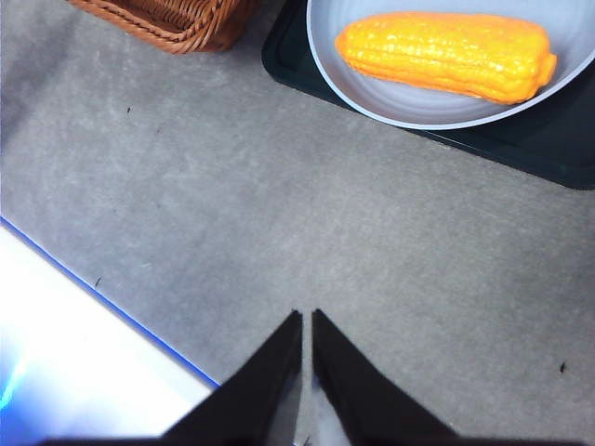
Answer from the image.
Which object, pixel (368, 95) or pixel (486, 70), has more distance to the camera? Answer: Pixel (368, 95), I'd say.
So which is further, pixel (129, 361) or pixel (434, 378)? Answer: Pixel (129, 361), I'd say.
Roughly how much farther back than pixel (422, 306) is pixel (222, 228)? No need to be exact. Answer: Looks like 63 millimetres.
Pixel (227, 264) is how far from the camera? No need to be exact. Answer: That's 324 millimetres.
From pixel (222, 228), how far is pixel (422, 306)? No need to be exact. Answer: They're about 162 millimetres apart.
